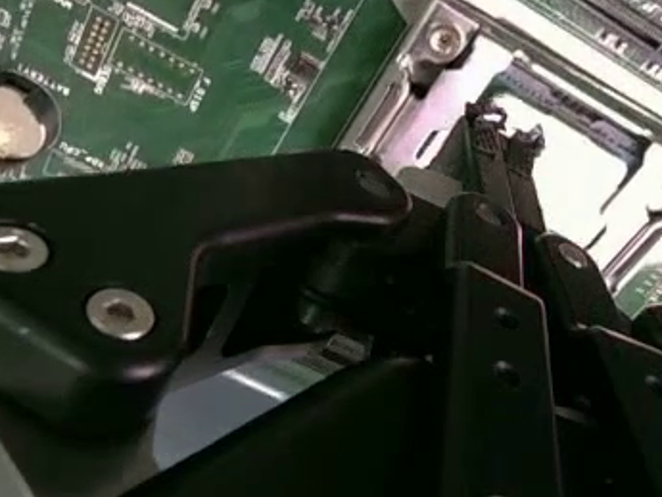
(1) how far is it the spot at <108, 332> to the spot at <319, 311>
Measure in millimetres. Roughly is fine. Reply in plain English.
Solution: Somewhere around 43 mm.
(2) I need to know which of the spot at <242, 486> and the spot at <319, 311> is farther from the camera. Reply in plain English.
Solution: The spot at <319, 311> is further away.
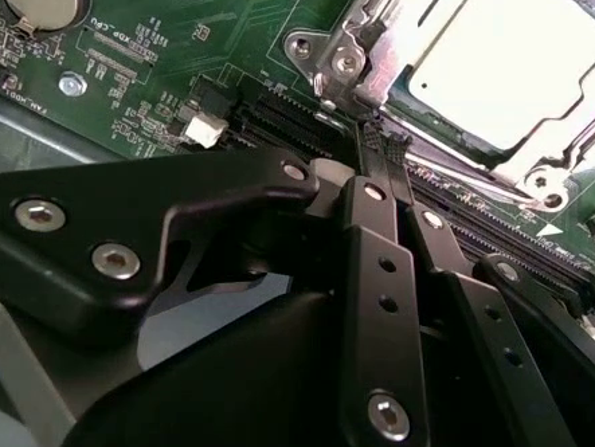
(3) how far is it the spot at <79, 212> to the spot at <203, 130>
Measure in millimetres. Roughly is fine. Reply in plain English.
Solution: Somewhere around 69 mm.
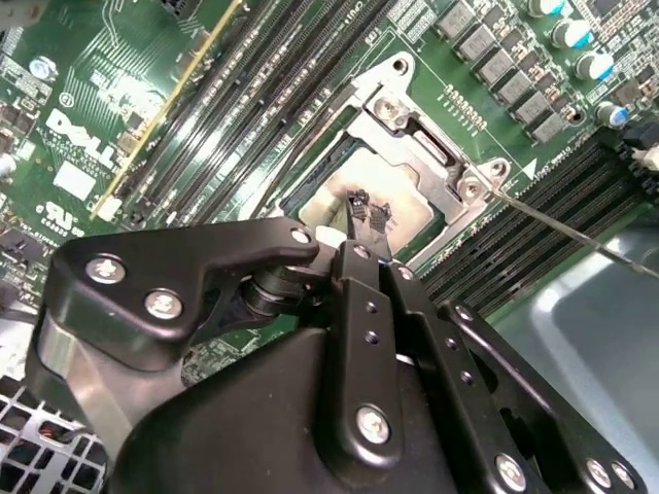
(4) how far is it the spot at <407, 475> to the spot at <317, 197>
Measure in millimetres. Roughly is fine. Reply in plain English.
Solution: Somewhere around 109 mm.
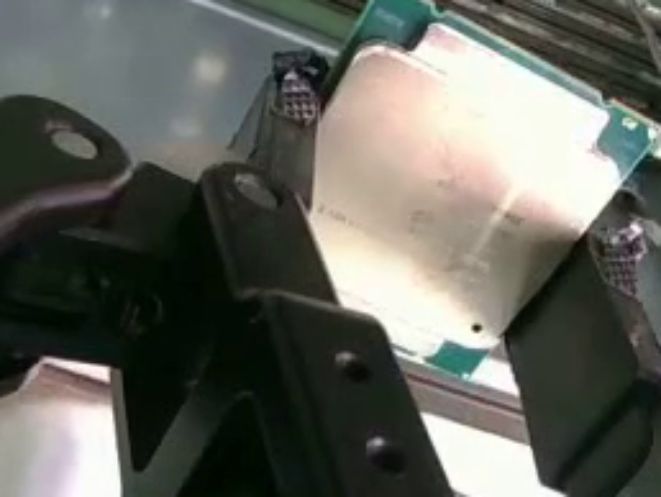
(5) how far is it the spot at <613, 313> to the spot at <75, 354>
Measure in millimetres. Roughly is fine. Reply in plain English.
Solution: Somewhere around 74 mm.
